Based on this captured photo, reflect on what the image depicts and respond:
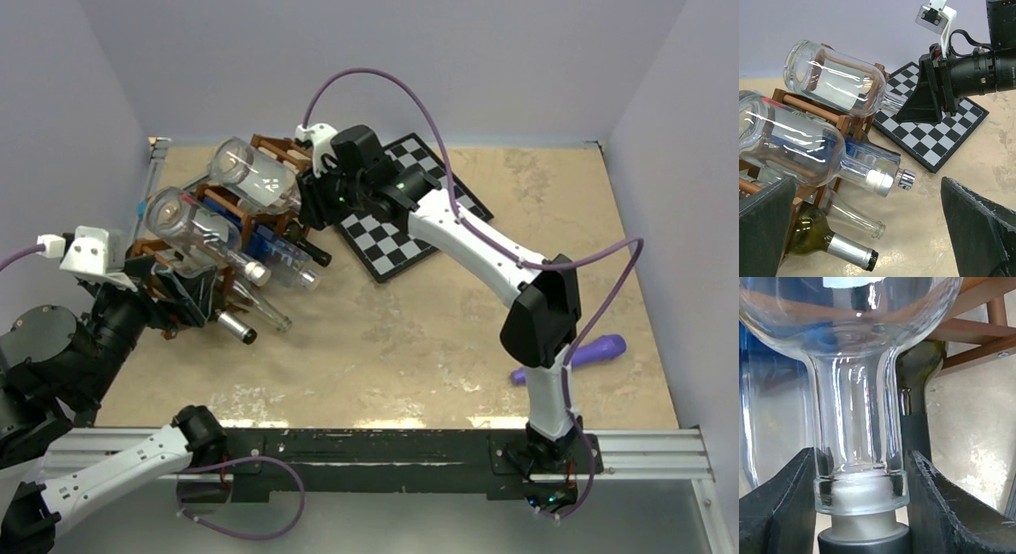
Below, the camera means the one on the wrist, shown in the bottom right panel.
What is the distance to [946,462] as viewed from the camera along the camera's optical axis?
0.356m

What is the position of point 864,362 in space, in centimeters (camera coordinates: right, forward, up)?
(-0.5, 12.8, 1.8)

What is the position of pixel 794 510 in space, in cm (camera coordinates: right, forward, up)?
(-2.1, 9.5, -2.4)

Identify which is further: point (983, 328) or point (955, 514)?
point (983, 328)

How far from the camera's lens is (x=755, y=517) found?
0.264 feet

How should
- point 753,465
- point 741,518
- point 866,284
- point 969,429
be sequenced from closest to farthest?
point 741,518, point 866,284, point 753,465, point 969,429

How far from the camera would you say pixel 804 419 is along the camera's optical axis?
8.59 inches

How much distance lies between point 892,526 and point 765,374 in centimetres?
12.8

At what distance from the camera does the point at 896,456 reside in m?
0.133

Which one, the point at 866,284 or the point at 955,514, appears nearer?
the point at 955,514

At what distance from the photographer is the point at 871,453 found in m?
0.128

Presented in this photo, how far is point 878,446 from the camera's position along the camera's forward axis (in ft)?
0.424

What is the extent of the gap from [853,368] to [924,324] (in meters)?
0.029

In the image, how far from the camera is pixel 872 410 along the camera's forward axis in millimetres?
129

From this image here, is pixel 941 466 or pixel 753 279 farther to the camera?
pixel 941 466

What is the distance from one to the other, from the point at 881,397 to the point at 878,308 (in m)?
0.031

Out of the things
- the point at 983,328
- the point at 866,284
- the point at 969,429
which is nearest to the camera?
the point at 866,284

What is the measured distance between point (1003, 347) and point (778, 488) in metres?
0.205

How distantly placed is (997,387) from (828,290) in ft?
0.888

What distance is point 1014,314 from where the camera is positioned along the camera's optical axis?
1.157ft

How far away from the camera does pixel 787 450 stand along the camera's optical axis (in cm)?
21.4

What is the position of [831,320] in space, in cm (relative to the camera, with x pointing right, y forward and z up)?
(-1.5, 11.7, 3.0)
